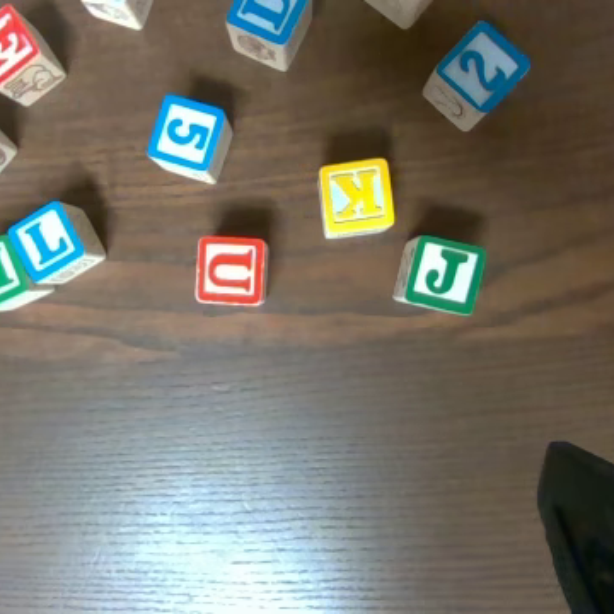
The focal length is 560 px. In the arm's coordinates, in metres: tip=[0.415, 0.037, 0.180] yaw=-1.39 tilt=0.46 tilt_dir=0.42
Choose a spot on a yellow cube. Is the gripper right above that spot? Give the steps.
Yellow cube: pixel (355, 181)
Going straight down, the gripper lands at: (282, 382)
Gap right in the image ≈ 0.033 m
Gap up in the image ≈ 0.093 m
Image right, in the arm's axes = (cos(yaw), sin(yaw)) = (cos(-1.39), sin(-1.39)) = (0.180, -0.984)
Image up, in the arm's axes = (-sin(yaw), cos(yaw)) = (0.984, 0.180)
Move = gap right × image right + gap up × image up = 0.033 × (0.180, -0.984) + 0.093 × (0.984, 0.180) = (0.097, -0.016) m
Target = tip + move = (0.415, 0.037) + (0.097, -0.016) = (0.512, 0.021) m
Distance to move = √(0.097² + (-0.016)²) = 0.098 m
Lined up (within 0.02 m)? 0.098 ≥ 0.02, so no
